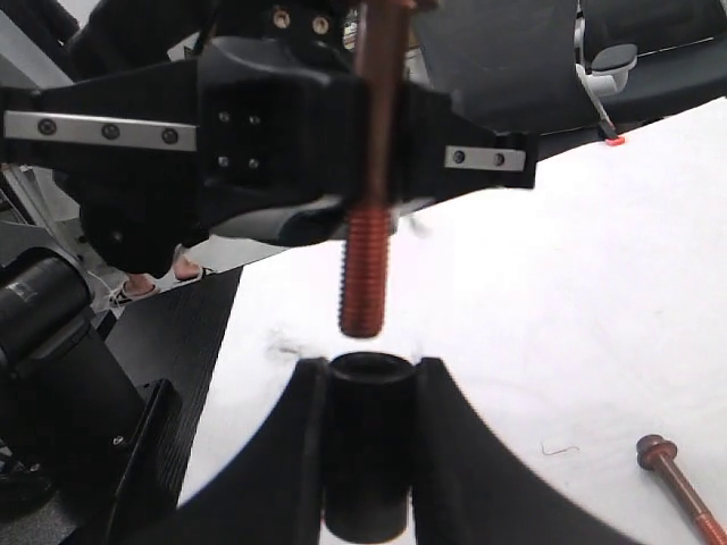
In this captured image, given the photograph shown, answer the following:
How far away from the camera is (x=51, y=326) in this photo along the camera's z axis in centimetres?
38.6

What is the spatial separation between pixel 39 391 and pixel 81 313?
0.058 meters

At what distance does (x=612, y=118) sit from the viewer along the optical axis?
4.960 feet

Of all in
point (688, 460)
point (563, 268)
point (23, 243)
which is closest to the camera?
point (688, 460)

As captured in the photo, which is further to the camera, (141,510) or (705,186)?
(705,186)

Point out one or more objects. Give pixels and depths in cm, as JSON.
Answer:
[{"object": "black sleeve", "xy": [365, 453], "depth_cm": 10.4}]

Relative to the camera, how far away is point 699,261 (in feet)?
1.384

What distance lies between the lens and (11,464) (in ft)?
1.382

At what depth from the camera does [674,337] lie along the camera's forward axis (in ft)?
1.196

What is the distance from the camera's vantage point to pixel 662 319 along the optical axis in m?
0.382

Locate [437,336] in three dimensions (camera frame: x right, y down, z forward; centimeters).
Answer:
(5.6, 7.0, 44.3)

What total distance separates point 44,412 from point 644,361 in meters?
0.404

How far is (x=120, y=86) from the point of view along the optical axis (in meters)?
0.136

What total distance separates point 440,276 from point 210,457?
0.250m

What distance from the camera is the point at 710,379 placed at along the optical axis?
327 mm

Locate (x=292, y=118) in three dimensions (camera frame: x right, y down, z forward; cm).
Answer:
(-1.7, -2.9, 12.3)

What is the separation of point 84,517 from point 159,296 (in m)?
0.317

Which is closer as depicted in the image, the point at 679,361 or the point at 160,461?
the point at 679,361
